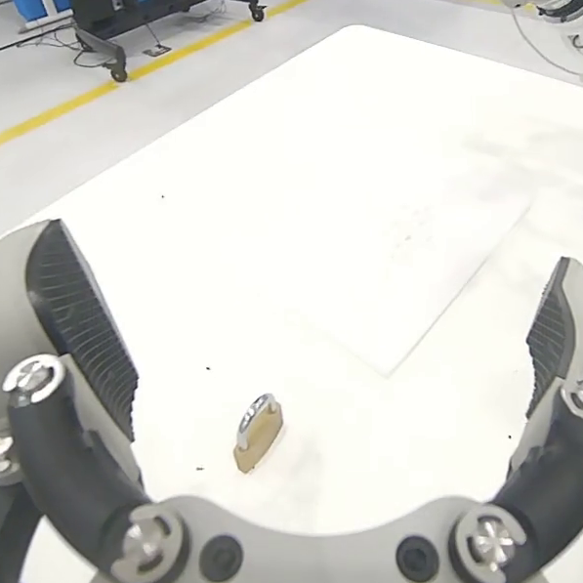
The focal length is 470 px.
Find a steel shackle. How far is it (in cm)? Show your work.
Position in the image: (258, 432)
Edges: (237, 466), (276, 399)
Size in pixels = √((276 - 237)² + (466 - 399)²) = 78 px
True size ≈ 5.0 cm
Distance from the camera = focal length × true size / size in pixels = 470 × 5.0 / 78 = 30.1 cm
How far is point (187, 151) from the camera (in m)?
0.595
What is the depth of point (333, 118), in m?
0.657
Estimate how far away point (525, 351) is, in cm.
40.4
